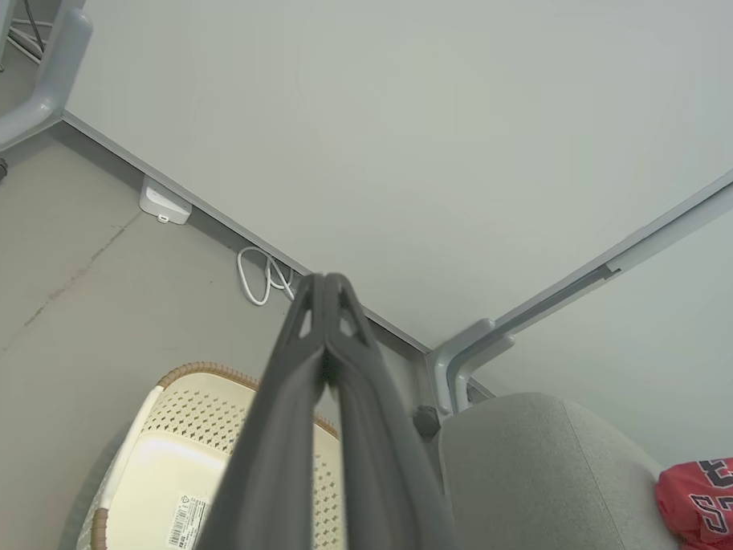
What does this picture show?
It shows a gripper above a cream basket on a grey floor, near pale panels, grey upholstered furniture and some red fabric.

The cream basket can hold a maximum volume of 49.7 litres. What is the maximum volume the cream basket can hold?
The cream basket can hold up to 49.7 litres.

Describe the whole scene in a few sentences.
A grey gripper points out over a grey floor, with a cream perforated basket below it and a grey upholstered piece of furniture at the lower right. A bundle of red fabric with dark lettering rests at the right edge. Large pale panels with grey supports fill the upper part of the view, and a white cable lies on the floor beside them.

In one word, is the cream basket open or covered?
Open

is the clothing @ [732, 507] further away than 8 in from cam
Yes or no?
Yes

how far away is the basket @ [167, 446] from the camera in this shot
Measure in inches. Tell me briefly.
19.4 in, roughly.

